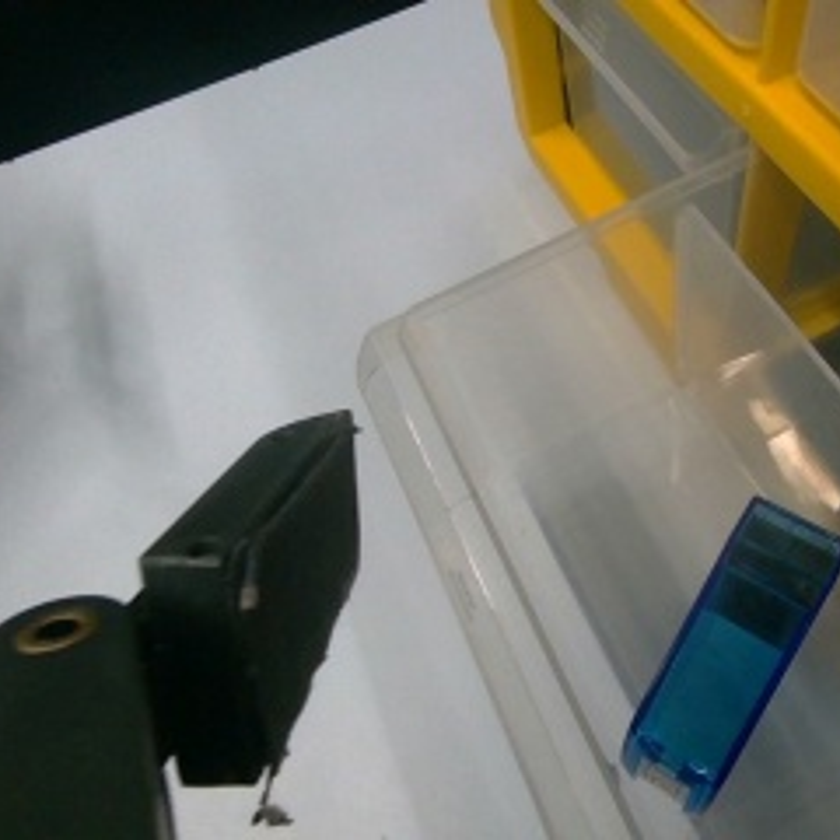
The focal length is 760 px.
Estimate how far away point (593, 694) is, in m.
0.211
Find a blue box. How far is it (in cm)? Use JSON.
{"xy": [736, 649], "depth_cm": 14.0}
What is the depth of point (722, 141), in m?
0.167
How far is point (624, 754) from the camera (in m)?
0.147
